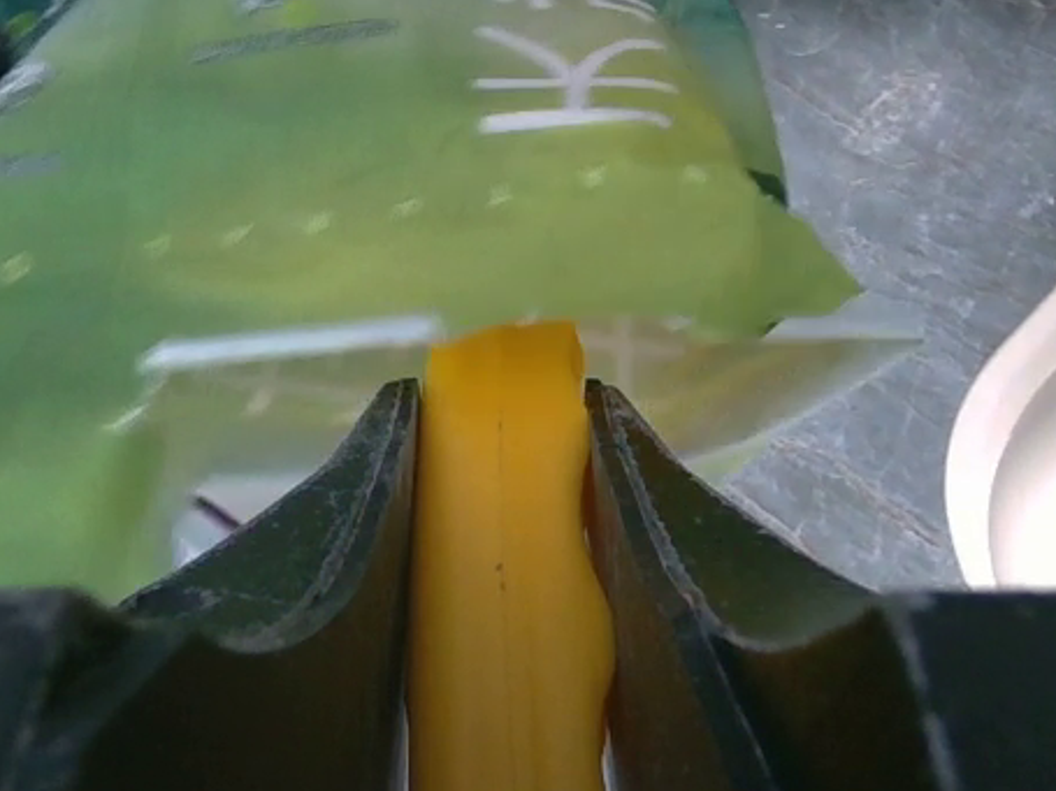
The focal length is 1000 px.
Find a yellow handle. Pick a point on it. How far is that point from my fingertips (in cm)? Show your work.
Where the fingertips would meet: pixel (506, 408), depth: about 14.9 cm
Yellow handle: pixel (507, 601), depth: about 9.7 cm
Forward = object depth - fingertip depth = 9.7 - 14.9 = -5.2 cm
Right of the fingertips: about 0.1 cm
Down from the fingertips: about 1.3 cm
Distance = sqrt(forward^2 + right^2 + down^2) = sqrt((-5.2)^2 + 0.1^2 + 1.3^2) = 5.4 cm
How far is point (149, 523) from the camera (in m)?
0.127
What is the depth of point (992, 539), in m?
0.222
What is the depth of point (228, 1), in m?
0.162
